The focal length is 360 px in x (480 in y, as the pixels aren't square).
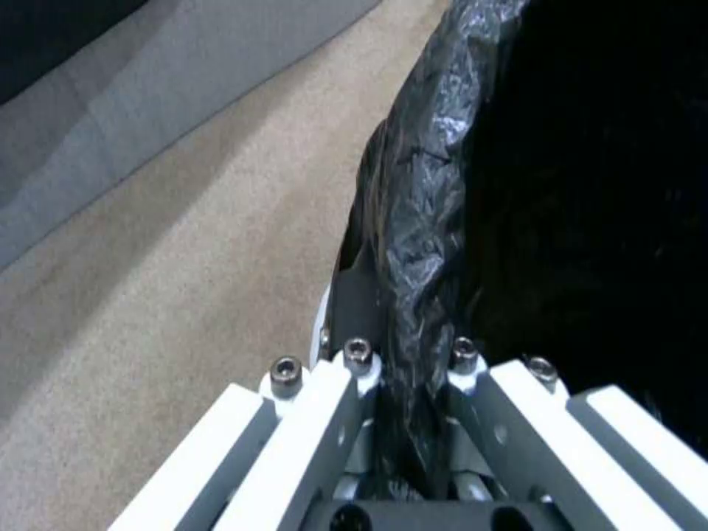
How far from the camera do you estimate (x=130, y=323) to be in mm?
451

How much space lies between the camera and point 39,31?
1.114 ft

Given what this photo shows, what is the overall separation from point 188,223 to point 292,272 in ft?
0.54

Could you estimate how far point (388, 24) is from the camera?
0.77m

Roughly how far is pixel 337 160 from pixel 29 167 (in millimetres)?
400

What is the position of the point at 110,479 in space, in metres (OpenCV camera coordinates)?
(-0.258, 0.169, 0.380)

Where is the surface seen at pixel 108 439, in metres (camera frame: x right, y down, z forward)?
(-0.271, 0.143, 0.396)

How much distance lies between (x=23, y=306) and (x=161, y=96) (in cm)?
26.8

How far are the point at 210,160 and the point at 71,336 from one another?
261 mm

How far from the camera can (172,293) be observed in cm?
47.3

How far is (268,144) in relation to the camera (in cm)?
59.6

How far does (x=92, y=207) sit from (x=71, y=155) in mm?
73

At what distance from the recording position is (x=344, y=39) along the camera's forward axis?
2.405 feet

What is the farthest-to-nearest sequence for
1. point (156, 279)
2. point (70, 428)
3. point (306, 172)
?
point (306, 172)
point (156, 279)
point (70, 428)

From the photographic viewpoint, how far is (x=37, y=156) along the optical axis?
0.42m

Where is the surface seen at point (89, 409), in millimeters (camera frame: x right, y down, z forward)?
(-300, 121, 406)

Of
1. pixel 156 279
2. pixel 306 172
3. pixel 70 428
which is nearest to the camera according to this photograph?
pixel 70 428

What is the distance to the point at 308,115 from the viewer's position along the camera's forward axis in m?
0.63

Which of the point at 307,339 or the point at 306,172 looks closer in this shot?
the point at 307,339

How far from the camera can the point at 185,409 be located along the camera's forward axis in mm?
416

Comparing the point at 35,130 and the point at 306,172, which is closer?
the point at 35,130

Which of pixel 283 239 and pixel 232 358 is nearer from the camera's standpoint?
pixel 232 358

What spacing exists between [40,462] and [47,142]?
0.27m
